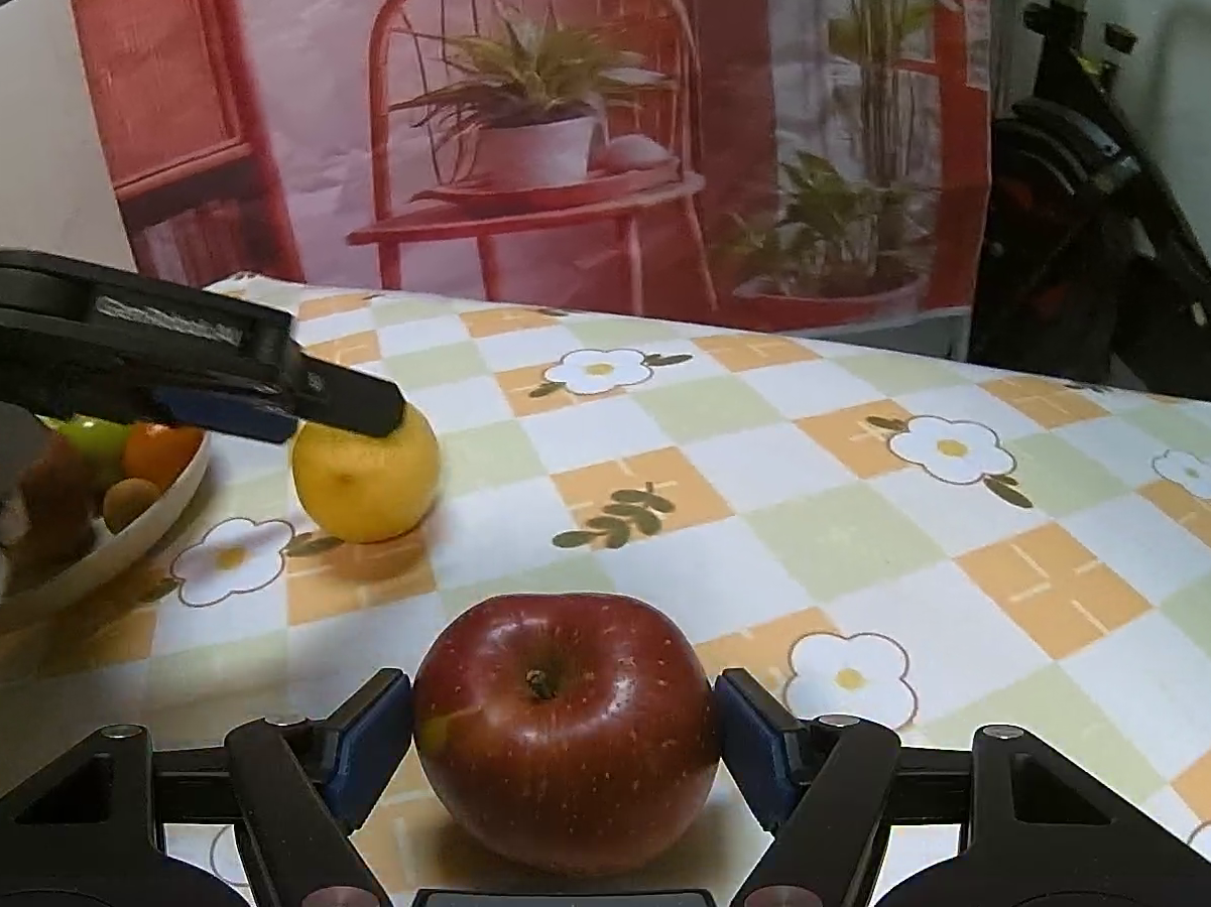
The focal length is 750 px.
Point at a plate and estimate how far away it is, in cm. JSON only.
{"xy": [124, 548], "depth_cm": 26.0}
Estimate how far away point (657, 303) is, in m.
1.00
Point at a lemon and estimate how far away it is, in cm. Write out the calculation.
Location: (365, 489)
Edges: (296, 490), (439, 464)
Apparent size = sqrt((439 - 296)^2 + (490 - 464)^2) = 145 px
True size: about 5.3 cm
Depth = focal length * true size / apparent size = 750 * 5.3 / 145 = 27.4 cm
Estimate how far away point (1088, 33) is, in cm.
76.7
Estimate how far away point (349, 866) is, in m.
0.06
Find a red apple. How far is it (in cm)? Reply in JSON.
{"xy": [567, 739], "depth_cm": 11.8}
